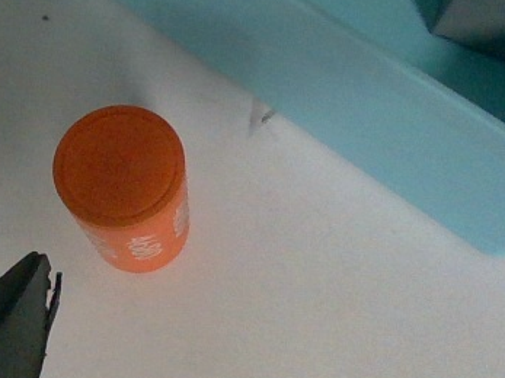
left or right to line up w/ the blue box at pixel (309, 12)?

The blue box at pixel (309, 12) lies to the gripper's right.

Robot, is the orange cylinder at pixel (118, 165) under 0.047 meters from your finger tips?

nope

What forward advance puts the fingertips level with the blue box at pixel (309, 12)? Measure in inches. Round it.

The blue box at pixel (309, 12) lies ahead of the gripper tips, along the gripper axis, by 5 inches.

